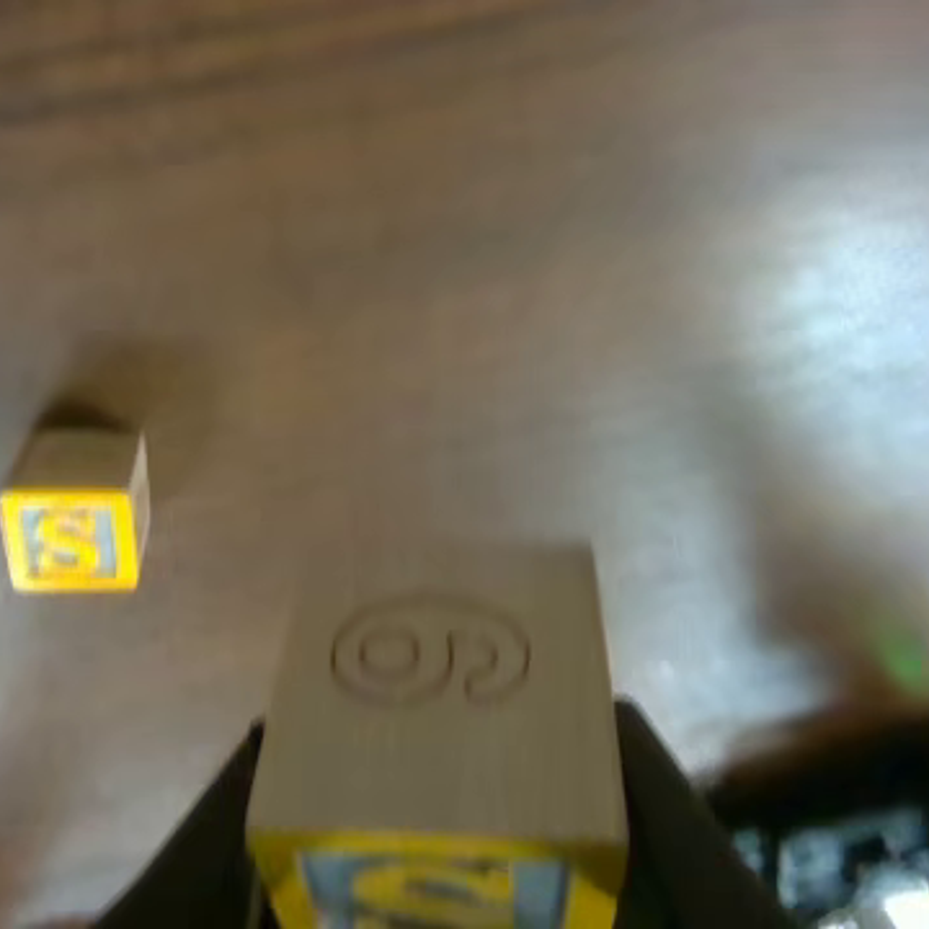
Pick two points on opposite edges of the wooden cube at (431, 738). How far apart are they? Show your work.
Physical size: about 2.8 cm
Opposite edges: (264, 738), (615, 738)
Size in pixels = 615 - 264 = 351 px
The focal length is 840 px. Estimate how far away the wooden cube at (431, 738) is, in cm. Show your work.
Depth = focal length * physical size / size in pixels = 840 * 2.8 / 351 = 6.7 cm
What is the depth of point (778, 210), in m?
0.229
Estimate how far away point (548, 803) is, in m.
0.062
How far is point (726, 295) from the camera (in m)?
0.241
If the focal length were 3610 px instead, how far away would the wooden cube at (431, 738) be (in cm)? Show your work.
Depth = focal length * physical size / size in pixels = 3610 * 2.8 / 351 = 28.8 cm
